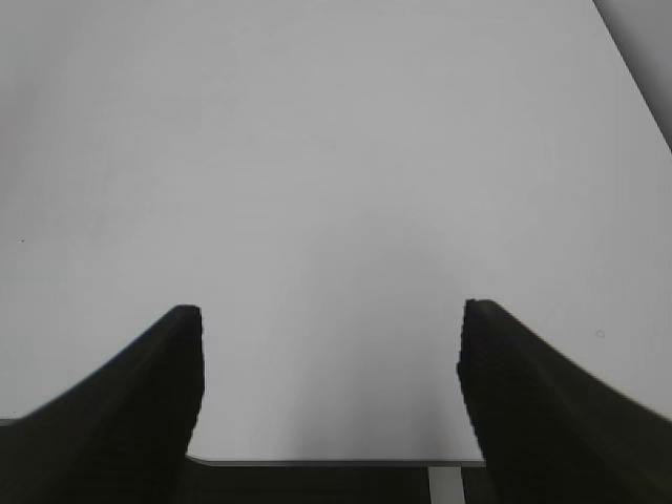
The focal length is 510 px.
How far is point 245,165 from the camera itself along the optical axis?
0.453 meters

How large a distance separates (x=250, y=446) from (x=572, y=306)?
0.245m

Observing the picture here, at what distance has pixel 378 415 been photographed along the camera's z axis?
331 millimetres

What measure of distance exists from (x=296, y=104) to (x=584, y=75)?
29.6cm

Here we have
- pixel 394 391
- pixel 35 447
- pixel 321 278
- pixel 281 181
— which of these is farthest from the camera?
pixel 281 181

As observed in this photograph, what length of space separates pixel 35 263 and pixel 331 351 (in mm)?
235

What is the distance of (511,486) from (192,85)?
1.614 ft

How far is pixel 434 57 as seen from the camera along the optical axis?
54.5 centimetres

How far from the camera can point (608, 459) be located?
2.48 inches

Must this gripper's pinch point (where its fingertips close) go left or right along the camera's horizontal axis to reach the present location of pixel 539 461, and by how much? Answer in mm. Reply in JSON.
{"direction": "right", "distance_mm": 33}

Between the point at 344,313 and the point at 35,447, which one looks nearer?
the point at 35,447

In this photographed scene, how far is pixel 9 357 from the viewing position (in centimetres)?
34.9

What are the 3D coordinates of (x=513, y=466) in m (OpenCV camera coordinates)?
(0.031, 0.042, 0.093)

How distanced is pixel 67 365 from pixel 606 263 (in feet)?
1.299

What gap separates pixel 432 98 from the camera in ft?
1.665

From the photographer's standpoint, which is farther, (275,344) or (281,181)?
(281,181)

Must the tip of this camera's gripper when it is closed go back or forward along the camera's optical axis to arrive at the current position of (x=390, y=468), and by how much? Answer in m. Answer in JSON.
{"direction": "forward", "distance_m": 0.196}

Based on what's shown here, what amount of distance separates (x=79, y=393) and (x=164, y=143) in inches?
16.34

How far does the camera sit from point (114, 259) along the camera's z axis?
1.294ft

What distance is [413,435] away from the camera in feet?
1.062

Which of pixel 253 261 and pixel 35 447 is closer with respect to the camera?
pixel 35 447

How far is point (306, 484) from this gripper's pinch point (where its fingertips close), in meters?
0.229

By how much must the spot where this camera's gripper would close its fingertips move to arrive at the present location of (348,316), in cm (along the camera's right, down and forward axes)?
(0.8, 3.5, 24.8)

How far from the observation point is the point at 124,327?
14.28 inches

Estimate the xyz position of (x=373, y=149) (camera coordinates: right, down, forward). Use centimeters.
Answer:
(3.2, -7.5, 46.6)

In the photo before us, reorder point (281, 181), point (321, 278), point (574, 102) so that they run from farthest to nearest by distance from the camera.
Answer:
point (574, 102), point (281, 181), point (321, 278)

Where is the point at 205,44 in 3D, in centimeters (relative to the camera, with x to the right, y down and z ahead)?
(-14.1, -20.0, 55.0)
